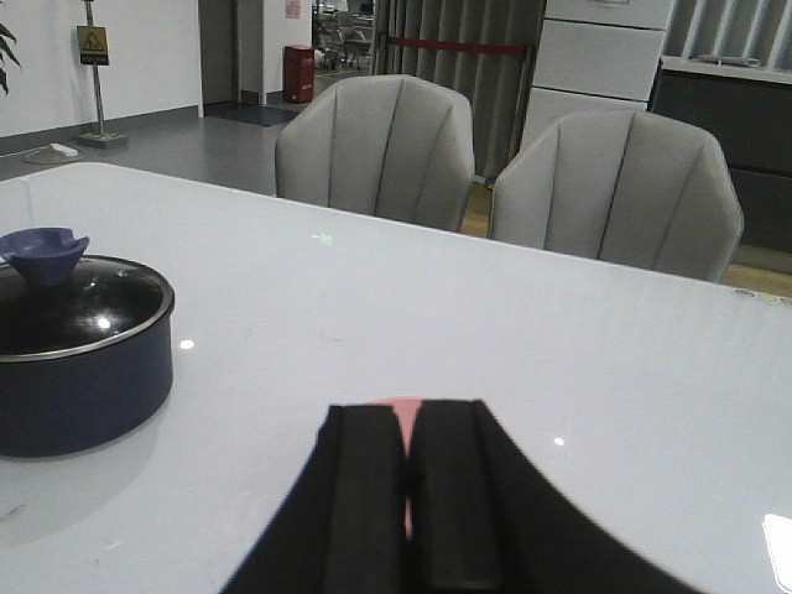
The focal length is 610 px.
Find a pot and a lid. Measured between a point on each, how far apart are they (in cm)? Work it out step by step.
Pot: pixel (87, 370), depth ≈ 41.7 cm
Lid: pixel (111, 297), depth ≈ 47.5 cm
Difference across the image ≈ 4.9 cm
Depth difference = 47.5 - 41.7 = 5.8 cm
Total distance = sqrt(difference across the image^2 + depth difference^2) = sqrt(4.9^2 + 5.8^2) = 7.6 cm
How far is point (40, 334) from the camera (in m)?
0.417
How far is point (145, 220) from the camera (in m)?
0.894
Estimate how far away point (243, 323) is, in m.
0.642
